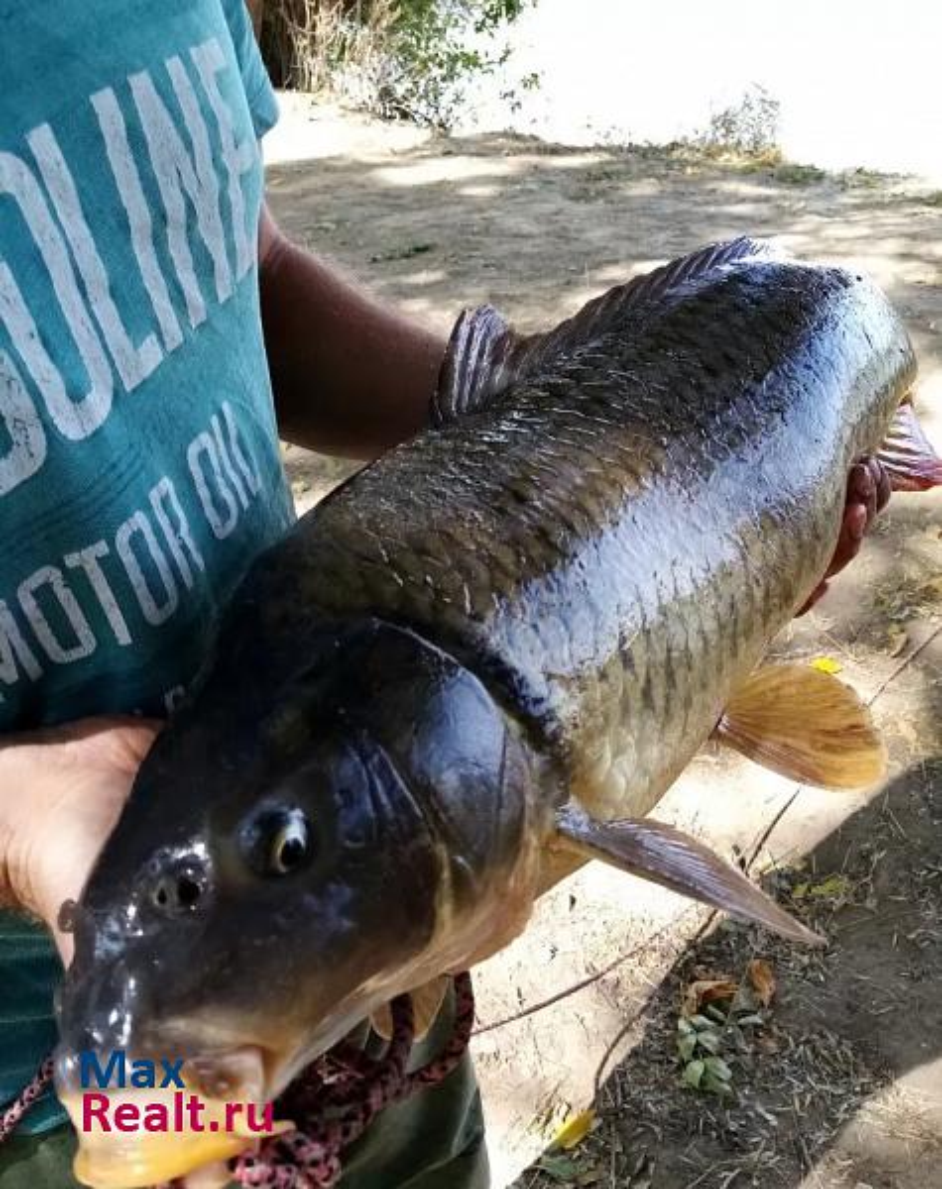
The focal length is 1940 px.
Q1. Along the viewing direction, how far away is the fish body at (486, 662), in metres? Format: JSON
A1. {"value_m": 0.871}

